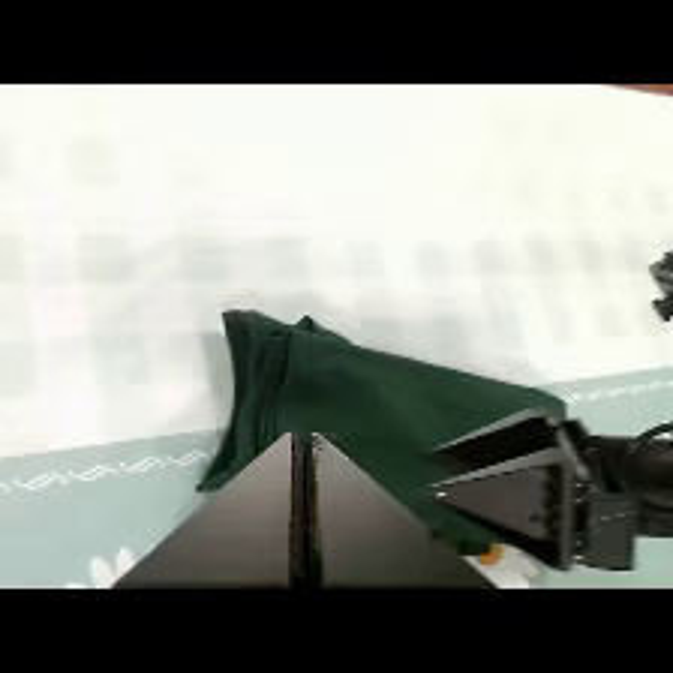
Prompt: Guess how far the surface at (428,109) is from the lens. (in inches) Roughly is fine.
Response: 29 in

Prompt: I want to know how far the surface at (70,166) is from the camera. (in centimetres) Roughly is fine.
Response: 54 cm

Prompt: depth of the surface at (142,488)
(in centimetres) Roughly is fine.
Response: 50 cm

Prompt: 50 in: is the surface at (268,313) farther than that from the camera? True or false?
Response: false

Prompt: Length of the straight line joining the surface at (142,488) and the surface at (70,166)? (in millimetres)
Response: 243 mm

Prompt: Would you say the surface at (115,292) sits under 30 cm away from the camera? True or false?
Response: false

